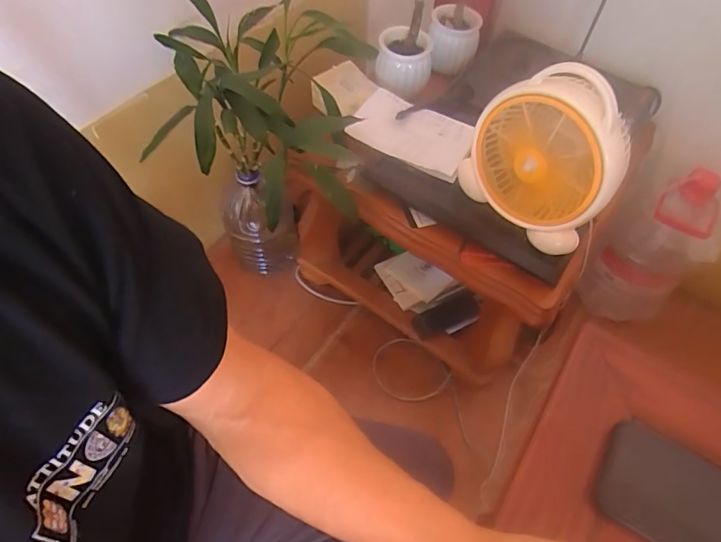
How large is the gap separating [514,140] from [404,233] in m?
0.231

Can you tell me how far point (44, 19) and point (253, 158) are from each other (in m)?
0.377

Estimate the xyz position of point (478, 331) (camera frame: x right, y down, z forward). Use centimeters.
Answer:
(27.3, 13.9, 104.9)

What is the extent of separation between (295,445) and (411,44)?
825 mm

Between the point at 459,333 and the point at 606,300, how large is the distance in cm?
44.8

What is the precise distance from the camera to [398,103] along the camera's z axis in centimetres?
86.0

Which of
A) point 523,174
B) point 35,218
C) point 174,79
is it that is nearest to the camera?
point 35,218

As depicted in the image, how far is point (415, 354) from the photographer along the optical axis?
1.104 meters

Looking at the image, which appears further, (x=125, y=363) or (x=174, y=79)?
(x=174, y=79)

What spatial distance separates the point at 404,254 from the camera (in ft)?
3.622

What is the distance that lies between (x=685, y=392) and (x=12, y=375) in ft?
1.594

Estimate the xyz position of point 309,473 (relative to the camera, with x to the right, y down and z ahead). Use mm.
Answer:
(-35, 143, 327)

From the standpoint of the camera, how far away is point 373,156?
0.793 metres

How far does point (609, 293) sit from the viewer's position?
3.861 feet

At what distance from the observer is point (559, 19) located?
105.3 cm

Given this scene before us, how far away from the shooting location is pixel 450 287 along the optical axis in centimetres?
105.1

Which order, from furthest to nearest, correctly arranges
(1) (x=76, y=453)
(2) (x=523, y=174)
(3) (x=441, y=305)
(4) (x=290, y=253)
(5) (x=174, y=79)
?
(4) (x=290, y=253) > (3) (x=441, y=305) > (5) (x=174, y=79) > (2) (x=523, y=174) > (1) (x=76, y=453)

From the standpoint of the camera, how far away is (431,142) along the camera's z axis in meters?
0.828

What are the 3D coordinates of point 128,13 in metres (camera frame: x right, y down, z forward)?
(-0.374, -0.416, 0.767)

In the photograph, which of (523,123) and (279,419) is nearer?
(279,419)

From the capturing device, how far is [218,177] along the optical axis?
986 mm

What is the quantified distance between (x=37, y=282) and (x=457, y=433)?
0.984 metres

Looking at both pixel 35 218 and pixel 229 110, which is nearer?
pixel 35 218
